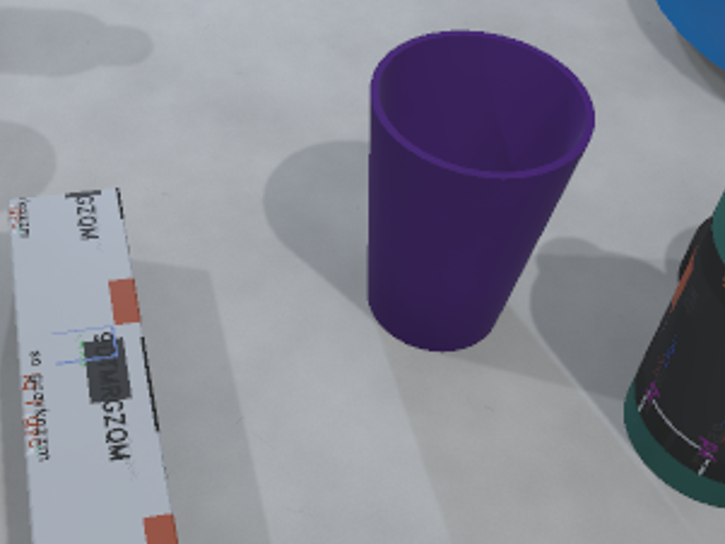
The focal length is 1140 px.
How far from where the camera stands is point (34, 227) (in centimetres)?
41.5

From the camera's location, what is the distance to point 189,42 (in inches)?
22.11

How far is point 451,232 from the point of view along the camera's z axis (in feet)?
1.279

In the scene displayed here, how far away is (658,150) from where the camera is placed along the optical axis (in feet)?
1.793

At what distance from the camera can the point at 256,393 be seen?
42.9 cm

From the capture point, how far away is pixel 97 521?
0.342 metres

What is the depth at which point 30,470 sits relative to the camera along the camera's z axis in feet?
1.150
